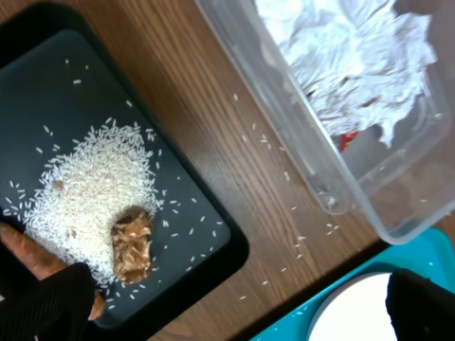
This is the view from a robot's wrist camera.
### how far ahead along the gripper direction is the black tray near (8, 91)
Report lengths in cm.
18.8 cm.

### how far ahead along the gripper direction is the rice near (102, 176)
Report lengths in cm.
17.8 cm.

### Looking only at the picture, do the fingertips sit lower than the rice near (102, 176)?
Yes.

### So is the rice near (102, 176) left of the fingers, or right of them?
Left.

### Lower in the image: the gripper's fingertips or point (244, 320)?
Point (244, 320).

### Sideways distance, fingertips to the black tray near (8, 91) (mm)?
Left: 196 mm.

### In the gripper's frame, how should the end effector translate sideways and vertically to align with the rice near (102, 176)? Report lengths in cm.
Left: 12.6 cm and down: 5.5 cm.

